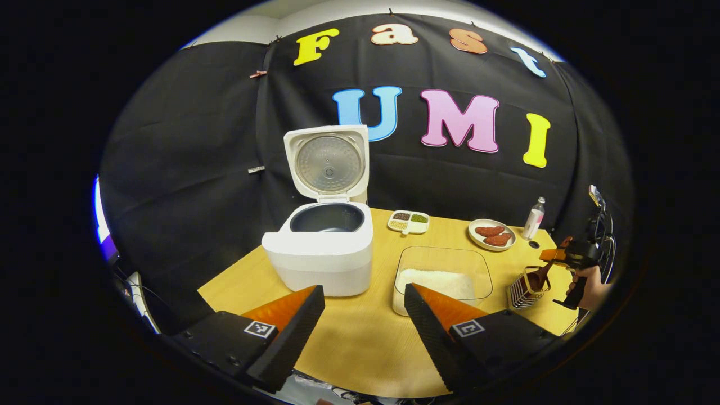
- Say the depth of point column 431, row 180. I need it in inches.
- 29.1in
- From this vantage point, how far off is point column 481, row 242 in inches?
- 20.1in
- Tell me the distance between point column 481, row 242 and point column 269, row 180. I need it in inches.
- 44.1in
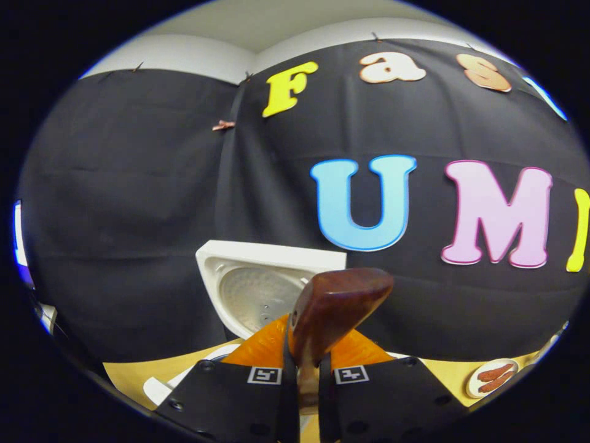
- Say the depth of the lid seen at column 255, row 289. I need it in inches.
- 11.5in
- From this vantage point, how far off is point column 138, row 194 in inches?
- 28.8in
- Tell me the distance between the spoon handle seen at column 335, row 307 and the lid seen at column 255, row 289. I need it in inches.
- 10.1in
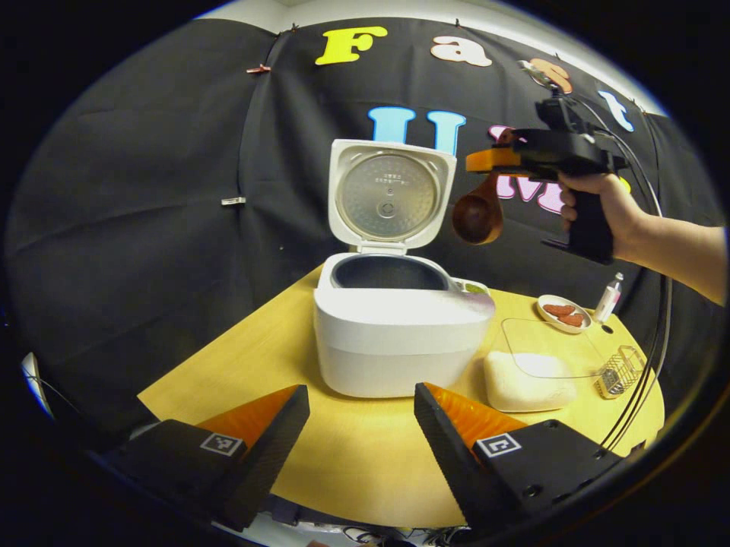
- Say the depth of the round wooden table seen at column 342, row 456. I need it in inches.
- 8.6in
- From this vantage point, how far off is the white rice cooker seen at column 395, row 334 in inches?
- 9.6in
- Tell me the distance between the white rice cooker seen at column 395, row 334 and the round wooden table seen at column 342, row 456. I need it in inches.
- 7.7in
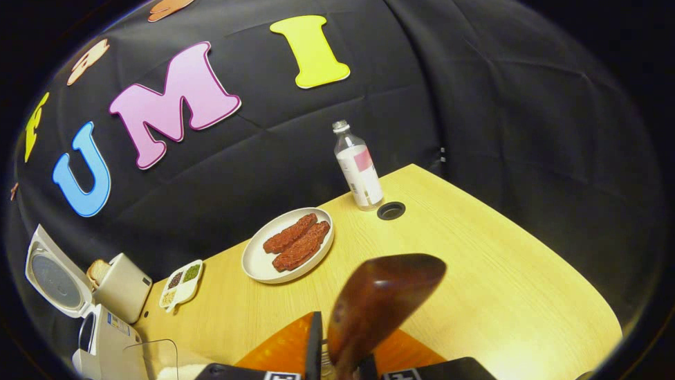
- Say the depth of the small bottle seen at column 359, row 166. I need it in inches.
- 15.3in
- From this vantage point, how far off is the wooden table seen at column 498, row 274 in inches?
- 7.7in
- Tell me the distance between the wooden spoon seen at column 385, row 291 and the small bottle seen at column 359, row 166. I need it in inches.
- 13.4in
